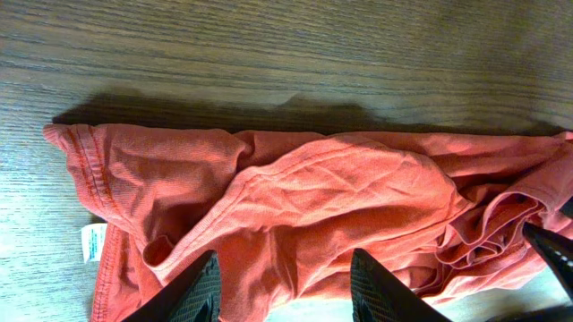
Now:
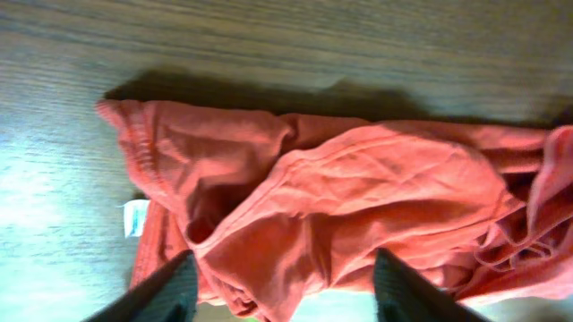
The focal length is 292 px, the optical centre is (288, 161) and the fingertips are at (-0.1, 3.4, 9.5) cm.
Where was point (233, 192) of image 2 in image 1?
[191, 211]
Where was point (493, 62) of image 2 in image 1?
[435, 75]
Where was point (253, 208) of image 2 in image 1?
[213, 226]
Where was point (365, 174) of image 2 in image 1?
[323, 186]
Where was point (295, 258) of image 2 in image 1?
[259, 271]
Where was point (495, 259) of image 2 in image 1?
[453, 258]
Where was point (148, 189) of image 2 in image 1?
[102, 213]
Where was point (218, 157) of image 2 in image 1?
[174, 178]
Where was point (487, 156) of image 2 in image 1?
[437, 162]
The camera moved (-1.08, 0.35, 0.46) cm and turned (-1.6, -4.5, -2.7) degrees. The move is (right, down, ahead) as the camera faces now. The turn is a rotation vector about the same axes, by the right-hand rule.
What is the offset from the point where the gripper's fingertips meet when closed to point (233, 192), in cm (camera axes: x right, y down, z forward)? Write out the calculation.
In image 1: (191, 211)
Lens distortion: small
With the camera's turn undone = (191, 211) rotated by (1.6, 4.5, 2.7) degrees = (214, 198)
Shift in x = 214 - 233 = -19 px
Pixels from centre = 214 - 288 = -74 px
Depth = (focal length * move right - pixels from centre * move ahead) / shift = (292 * (-1.08) - (-74) * 0.46) / (-19) = (-315.36 - (-34.04)) / (-19) = -281.32 / (-19) = 14.8 cm
Right of the camera = (x - centre x) * depth / focal length = (233 - 288) * 14.8 / 292 = -2.8 cm
Down from the camera = (y - centre y) * depth / focal length = (192 - 161) * 14.8 / 292 = 1.6 cm
From the fingertips = (right, down, depth) - fingertips = (-2.8, 1.6, 14.8) - (-0.1, 3.4, 9.5) = (-2.7, -1.8, 5.3) cm
If I closed now, would that point be between the fingertips? no
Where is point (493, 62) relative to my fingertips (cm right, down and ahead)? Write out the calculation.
In image 1: (435, 75)
Lens distortion: small, but the point shifts too little to triangulate reliably
Estimated depth ~ 17.5 cm
Right of the camera ~ 12.5 cm
Down from the camera ~ -6.1 cm
From the fingertips = (right, down, depth) - fingertips = (12.5, -6.1, 17.5) - (-0.1, 3.4, 9.5) = (12.6, -9.5, 8.0) cm
If I closed now, would that point be between the fingertips? no
